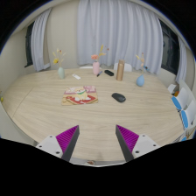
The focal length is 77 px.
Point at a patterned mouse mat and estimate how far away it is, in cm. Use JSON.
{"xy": [80, 97], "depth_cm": 54.0}
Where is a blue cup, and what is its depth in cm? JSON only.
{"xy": [140, 80], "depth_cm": 64.1}
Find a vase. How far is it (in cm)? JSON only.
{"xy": [59, 70], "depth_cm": 68.0}
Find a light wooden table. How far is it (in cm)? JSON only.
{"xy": [52, 114], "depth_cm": 41.7}
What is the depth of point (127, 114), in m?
0.442
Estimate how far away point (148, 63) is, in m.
1.158
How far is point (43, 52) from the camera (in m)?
0.959
